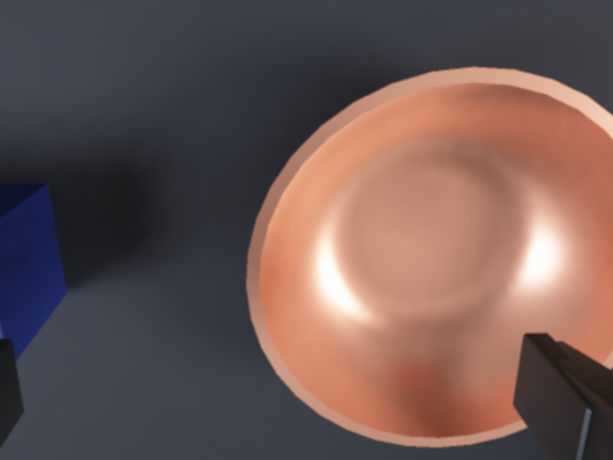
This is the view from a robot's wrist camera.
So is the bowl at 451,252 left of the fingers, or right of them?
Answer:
Relative to my fingers, the bowl at 451,252 is on my right.
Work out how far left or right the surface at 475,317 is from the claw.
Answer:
Compared with the fingertips, the surface at 475,317 sits off to the side by 2.3 inches right.
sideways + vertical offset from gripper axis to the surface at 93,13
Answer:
Depth aside, aligning with the surface at 93,13 needs a move of 1.7 inches left and 2.7 inches up.
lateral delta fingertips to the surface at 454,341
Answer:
Measured left/right from the fingertips, the surface at 454,341 sits 2.1 inches right.
